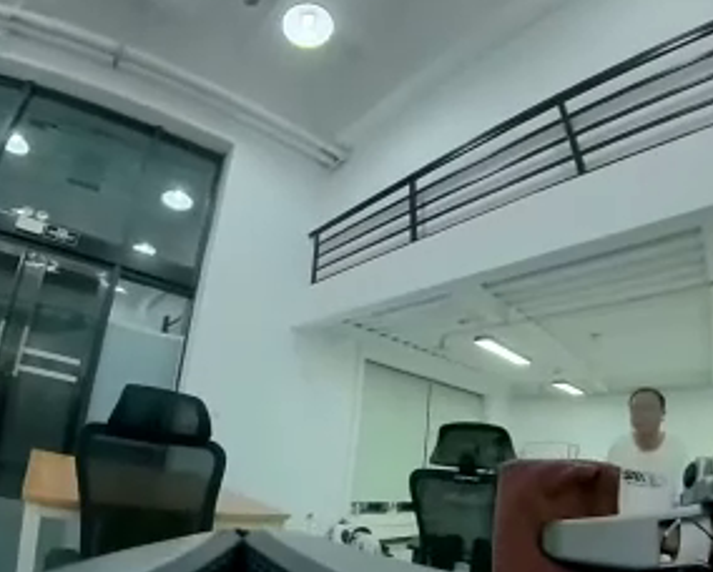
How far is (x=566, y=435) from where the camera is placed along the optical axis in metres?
6.222

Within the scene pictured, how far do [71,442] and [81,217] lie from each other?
2.366 metres

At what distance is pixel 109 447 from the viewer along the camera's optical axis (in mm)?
900

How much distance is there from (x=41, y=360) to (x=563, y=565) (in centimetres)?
390.5

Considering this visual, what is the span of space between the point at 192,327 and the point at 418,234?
2.416m

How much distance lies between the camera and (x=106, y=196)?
3.591 metres

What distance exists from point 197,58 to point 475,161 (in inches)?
130.37

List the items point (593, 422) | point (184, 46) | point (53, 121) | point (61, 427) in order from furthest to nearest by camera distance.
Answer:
point (593, 422) → point (184, 46) → point (53, 121) → point (61, 427)

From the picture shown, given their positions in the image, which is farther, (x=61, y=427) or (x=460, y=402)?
(x=460, y=402)

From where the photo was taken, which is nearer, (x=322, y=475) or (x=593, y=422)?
(x=322, y=475)

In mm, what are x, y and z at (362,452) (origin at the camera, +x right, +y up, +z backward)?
(158, -2209, -4868)

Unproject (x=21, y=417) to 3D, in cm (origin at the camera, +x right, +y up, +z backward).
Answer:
(-293.9, -111.4, -239.8)

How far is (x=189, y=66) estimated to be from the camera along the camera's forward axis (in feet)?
13.116

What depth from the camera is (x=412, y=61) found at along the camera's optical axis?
13.857 feet

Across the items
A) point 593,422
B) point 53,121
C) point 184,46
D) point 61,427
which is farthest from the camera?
point 593,422

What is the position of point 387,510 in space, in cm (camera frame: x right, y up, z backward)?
(58.6, -314.9, -497.1)

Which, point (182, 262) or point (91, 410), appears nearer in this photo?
point (91, 410)

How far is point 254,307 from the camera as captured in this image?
13.654 ft

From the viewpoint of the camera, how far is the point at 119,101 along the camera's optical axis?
12.178 feet

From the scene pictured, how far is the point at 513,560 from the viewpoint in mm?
217

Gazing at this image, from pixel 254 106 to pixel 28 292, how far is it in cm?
327.8

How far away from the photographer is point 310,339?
4.567 m

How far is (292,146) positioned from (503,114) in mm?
2666
